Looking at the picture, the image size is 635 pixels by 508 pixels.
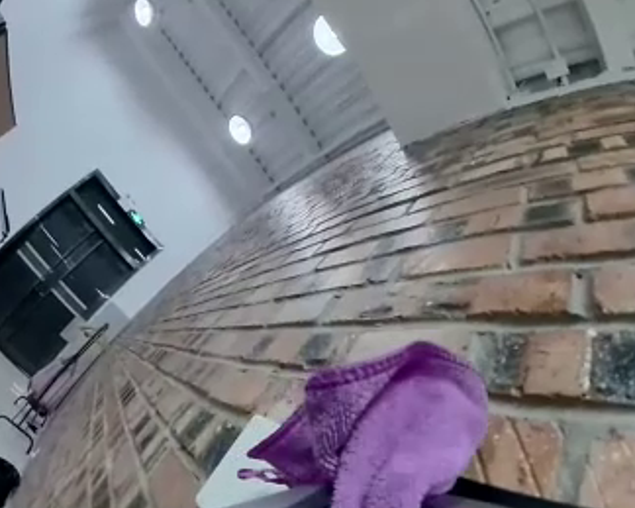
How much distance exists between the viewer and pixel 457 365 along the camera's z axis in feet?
0.313

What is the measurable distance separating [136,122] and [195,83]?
1.450 m

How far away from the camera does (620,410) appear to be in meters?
0.074

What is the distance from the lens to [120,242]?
488.3cm

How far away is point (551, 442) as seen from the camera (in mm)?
84

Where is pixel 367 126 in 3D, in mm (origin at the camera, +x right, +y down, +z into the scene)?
(705, -1950, 4508)

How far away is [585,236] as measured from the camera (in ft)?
0.588

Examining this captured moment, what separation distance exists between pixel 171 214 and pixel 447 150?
5.632 m

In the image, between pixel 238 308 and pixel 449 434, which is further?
pixel 238 308

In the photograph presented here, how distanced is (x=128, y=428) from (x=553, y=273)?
65.9cm

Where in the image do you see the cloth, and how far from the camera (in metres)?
(373, 481), 0.071 metres

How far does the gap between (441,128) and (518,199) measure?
2.633 feet

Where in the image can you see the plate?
(242, 448)

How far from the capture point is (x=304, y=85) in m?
4.779

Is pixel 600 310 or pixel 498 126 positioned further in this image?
pixel 498 126

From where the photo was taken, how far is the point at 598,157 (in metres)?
0.267

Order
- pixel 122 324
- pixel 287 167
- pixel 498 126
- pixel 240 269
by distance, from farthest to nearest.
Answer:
pixel 287 167, pixel 122 324, pixel 240 269, pixel 498 126

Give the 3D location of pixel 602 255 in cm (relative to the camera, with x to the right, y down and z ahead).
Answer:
(19.3, -1.2, 15.3)

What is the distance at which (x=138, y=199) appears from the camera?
5.146 m
